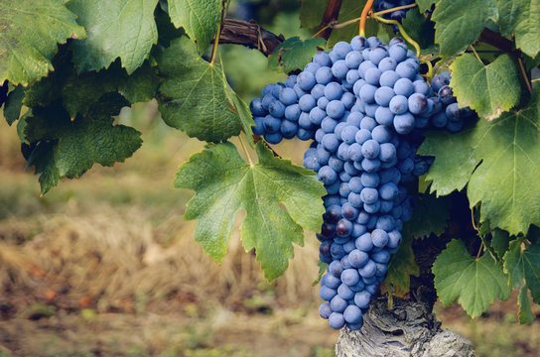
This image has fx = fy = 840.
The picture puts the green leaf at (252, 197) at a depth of 65cm.
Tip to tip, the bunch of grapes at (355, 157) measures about 22cm.
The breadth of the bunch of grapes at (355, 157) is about 14cm.
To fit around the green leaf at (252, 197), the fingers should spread 12cm.
